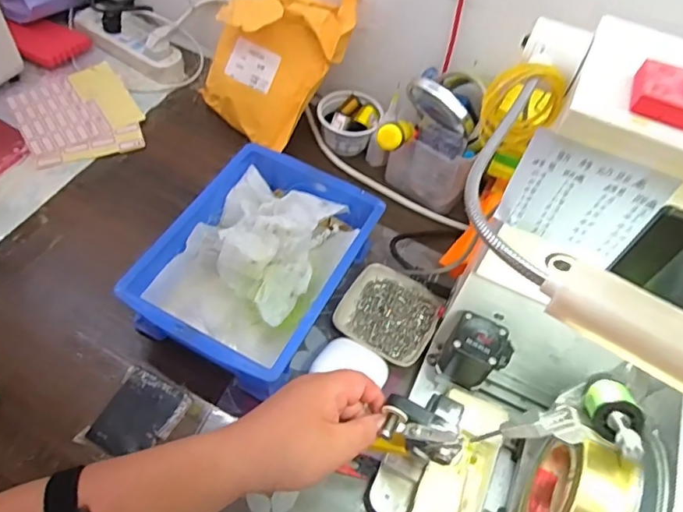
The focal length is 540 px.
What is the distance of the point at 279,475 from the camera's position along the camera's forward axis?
14.65 inches

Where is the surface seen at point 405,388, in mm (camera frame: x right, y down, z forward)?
(63, 132, 542)

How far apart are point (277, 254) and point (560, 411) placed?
299 millimetres

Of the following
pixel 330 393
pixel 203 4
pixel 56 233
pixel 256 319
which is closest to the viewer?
pixel 330 393

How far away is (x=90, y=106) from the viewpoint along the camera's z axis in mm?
725

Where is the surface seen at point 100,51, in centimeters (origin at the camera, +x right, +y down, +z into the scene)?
(-37.1, -31.5, 79.8)

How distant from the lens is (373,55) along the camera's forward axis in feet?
2.201

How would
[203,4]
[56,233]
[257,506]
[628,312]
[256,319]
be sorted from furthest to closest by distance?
1. [203,4]
2. [56,233]
3. [256,319]
4. [257,506]
5. [628,312]

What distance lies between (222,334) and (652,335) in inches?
16.48

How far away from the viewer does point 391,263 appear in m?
0.643

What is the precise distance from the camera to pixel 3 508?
34.2cm

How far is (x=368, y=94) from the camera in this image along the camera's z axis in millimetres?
707

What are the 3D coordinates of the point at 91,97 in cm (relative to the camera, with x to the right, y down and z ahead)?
(-35.3, -22.4, 73.2)

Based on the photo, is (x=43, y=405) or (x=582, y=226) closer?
(x=582, y=226)

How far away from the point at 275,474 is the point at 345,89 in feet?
1.675

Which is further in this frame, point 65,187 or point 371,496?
point 65,187

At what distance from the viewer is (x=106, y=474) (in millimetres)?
351

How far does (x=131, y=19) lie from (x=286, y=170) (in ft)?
1.287

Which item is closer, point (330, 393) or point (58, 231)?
point (330, 393)

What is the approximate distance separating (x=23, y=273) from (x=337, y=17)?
1.539 ft

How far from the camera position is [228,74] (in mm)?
694

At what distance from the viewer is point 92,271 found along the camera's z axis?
591mm

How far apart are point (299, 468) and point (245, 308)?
0.670 ft
